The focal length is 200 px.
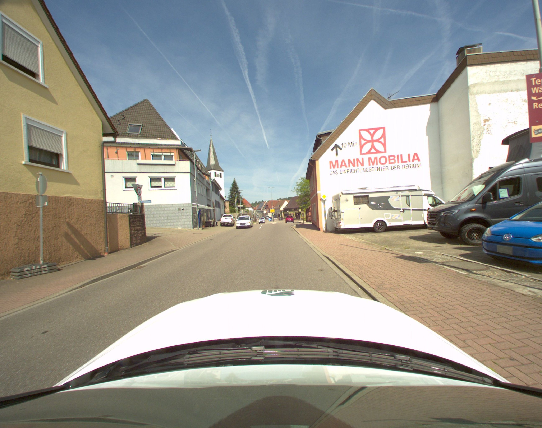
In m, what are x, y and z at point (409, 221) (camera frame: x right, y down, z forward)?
(8.58, 0.57, 12.92)

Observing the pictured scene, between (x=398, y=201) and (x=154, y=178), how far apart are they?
2109 centimetres

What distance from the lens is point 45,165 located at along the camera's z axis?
683 cm

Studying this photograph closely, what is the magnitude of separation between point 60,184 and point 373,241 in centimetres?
1241

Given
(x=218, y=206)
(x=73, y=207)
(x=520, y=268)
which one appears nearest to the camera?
(x=520, y=268)

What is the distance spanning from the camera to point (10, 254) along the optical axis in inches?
224

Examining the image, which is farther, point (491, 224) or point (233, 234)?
point (233, 234)

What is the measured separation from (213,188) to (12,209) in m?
32.5

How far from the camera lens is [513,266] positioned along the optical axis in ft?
14.8

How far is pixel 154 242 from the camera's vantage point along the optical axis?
39.7ft

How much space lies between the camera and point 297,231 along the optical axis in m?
17.5

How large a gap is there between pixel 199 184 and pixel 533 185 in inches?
1009

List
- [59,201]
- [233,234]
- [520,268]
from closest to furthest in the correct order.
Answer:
[520,268] < [59,201] < [233,234]

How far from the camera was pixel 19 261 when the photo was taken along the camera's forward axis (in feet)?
19.2

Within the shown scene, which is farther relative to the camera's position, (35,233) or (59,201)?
(59,201)

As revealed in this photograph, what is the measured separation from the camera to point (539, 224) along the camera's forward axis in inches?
173

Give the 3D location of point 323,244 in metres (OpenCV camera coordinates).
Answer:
(2.29, 1.49, 9.56)

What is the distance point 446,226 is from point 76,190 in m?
14.5

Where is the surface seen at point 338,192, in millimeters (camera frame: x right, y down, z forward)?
(4145, -1293, 13121)

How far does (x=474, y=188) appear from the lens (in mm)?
7506

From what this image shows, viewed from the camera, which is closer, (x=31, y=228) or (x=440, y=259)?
(x=440, y=259)

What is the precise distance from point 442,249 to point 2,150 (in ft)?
44.1

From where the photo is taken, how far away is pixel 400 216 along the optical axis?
12985mm
